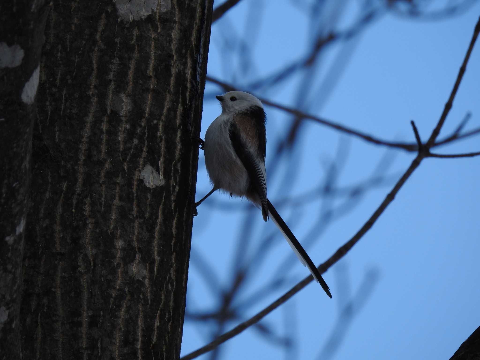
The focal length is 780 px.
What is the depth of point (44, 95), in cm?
30.8
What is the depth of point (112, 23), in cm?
31.7
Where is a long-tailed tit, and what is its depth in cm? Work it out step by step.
Location: (245, 162)
Opposite edges: (217, 97), (331, 297)
Span in pixels = sqrt((331 - 217)^2 + (297 - 97)^2) = 230 px
Physical span: about 13.0 cm
Depth = focal length * physical span / span in pixels = 780 * 13.0 / 230 = 44.1 cm
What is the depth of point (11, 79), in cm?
25.3
